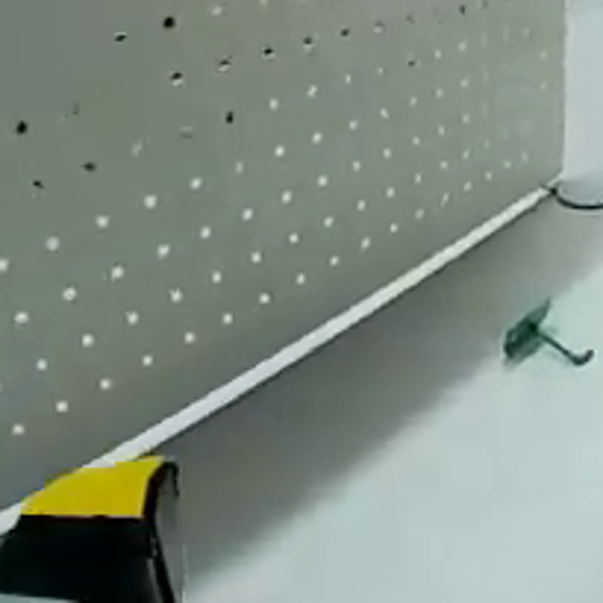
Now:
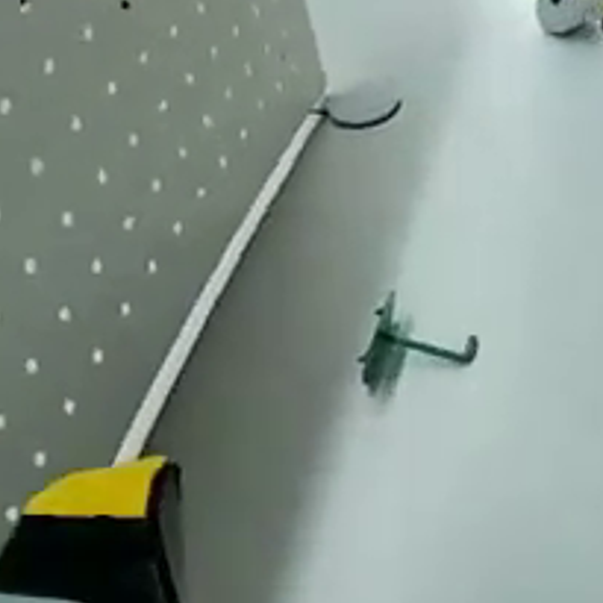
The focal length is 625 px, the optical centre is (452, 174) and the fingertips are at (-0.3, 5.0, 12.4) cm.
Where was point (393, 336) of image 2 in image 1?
[538, 330]
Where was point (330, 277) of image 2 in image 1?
[510, 287]
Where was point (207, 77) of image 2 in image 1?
[455, 135]
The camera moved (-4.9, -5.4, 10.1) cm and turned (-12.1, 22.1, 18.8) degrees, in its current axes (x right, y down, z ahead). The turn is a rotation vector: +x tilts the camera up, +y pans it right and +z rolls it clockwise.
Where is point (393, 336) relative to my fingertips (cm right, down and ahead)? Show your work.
In image 1: (538, 330)
Lens distortion: small
With the camera's turn undone = (538, 330) rotated by (12.1, -22.1, -18.8) degrees = (322, 201)
Disparity in y = 201 - 336 = -135 px
Pixels from centre = 201 - 174 = 27 px
Depth = (focal length · move down - pixels from centre · move ahead) / disparity = (625 · (-5.4) - 27 · 10.1) / (-135) = (-3375 - 272.7) / (-135) = -3647.7 / (-135) = 27.0 cm
Right of the camera ≈ -2.7 cm
Down from the camera ≈ 7.2 cm
Offset = (right, down, depth) - fingertips = (-2.7, 7.2, 27.0) - (-0.3, 5.0, 12.4) = (-2.4, 2.2, 14.6) cm
Between the fingers? no
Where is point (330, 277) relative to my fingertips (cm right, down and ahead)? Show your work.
In image 1: (510, 287)
Lens distortion: small
With the camera's turn undone = (510, 287) rotated by (12.1, -22.1, -18.8) degrees = (280, 171)
Disparity in y = 171 - 277 = -106 px
Pixels from centre = 171 - 174 = -3 px
Depth = (focal length · move down - pixels from centre · move ahead) / disparity = (625 · (-5.4) - (-3) · 10.1) / (-106) = (-3375 - (-30.3)) / (-106) = -3344.7 / (-106) = 31.6 cm
Right of the camera ≈ -6.3 cm
Down from the camera ≈ 5.4 cm
Offset = (right, down, depth) - fingertips = (-6.3, 5.4, 31.6) - (-0.3, 5.0, 12.4) = (-6.0, 0.4, 19.2) cm
Between the fingers? no
